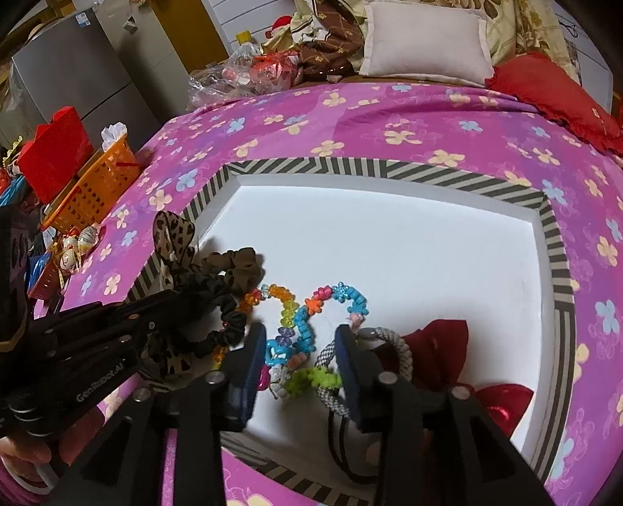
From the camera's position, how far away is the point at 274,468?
3.29 inches

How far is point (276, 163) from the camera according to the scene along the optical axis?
9.41 inches

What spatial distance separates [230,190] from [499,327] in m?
0.292

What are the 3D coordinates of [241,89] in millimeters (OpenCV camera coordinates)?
(-232, -580, 704)

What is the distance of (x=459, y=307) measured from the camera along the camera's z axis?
5.43 inches

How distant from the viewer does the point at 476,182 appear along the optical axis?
16.0cm

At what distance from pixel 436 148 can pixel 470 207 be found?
0.357 feet

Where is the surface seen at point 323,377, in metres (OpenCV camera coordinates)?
(0.007, 0.068, 0.124)

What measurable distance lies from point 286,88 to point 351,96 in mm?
386

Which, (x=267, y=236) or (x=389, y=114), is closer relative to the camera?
(x=267, y=236)

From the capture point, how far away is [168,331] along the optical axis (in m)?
0.155

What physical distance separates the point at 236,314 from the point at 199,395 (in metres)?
0.097

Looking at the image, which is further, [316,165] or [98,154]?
[98,154]

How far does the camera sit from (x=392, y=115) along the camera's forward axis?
0.303 meters

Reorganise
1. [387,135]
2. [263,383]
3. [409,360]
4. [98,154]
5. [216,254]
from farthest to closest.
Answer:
1. [98,154]
2. [387,135]
3. [216,254]
4. [263,383]
5. [409,360]

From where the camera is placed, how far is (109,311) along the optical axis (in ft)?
0.433

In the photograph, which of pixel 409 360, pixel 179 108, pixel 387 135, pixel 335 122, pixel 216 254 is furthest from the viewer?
pixel 179 108

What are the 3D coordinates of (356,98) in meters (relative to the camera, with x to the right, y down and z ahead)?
(0.083, -0.276, 0.374)

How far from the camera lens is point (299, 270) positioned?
7.43 inches

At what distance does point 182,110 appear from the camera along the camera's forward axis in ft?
4.249

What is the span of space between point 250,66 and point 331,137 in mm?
689

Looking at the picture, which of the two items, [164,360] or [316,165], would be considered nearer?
[164,360]

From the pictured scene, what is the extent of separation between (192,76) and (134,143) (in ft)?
2.261
